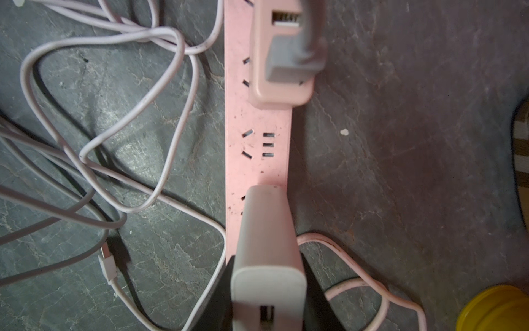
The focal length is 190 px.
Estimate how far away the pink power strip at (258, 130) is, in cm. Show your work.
Real span ≈ 4.4 cm
Endpoints: (225, 130), (290, 130)
Span in pixels = 290 − 225 = 65 px
Distance from the camera = focal length × real span ÷ span in pixels = 190 × 4.4 ÷ 65 = 12.9 cm
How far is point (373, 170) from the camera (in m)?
0.171
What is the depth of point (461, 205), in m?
0.191
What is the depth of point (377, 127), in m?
0.162
